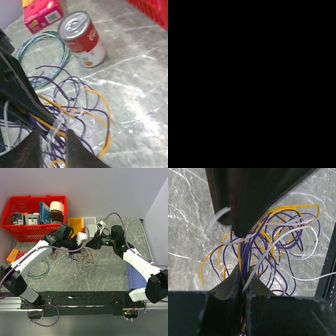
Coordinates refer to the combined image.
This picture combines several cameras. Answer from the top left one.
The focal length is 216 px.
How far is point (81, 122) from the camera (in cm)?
42.8
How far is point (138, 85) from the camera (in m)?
0.400
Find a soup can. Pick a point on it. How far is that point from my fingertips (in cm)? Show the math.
Where the fingertips would meet: pixel (52, 134), depth ≈ 14.9 cm
Soup can: pixel (84, 32), depth ≈ 38.6 cm
Ahead = object depth - fingertip depth = 38.6 - 14.9 = 23.7 cm
Right of the fingertips ≈ 4.8 cm
Down from the fingertips ≈ -15.3 cm
Total distance = √(ahead² + right² + down²) = √(23.7² + 4.8² + (-15.3)²) = 28.6 cm
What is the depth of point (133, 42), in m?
0.442
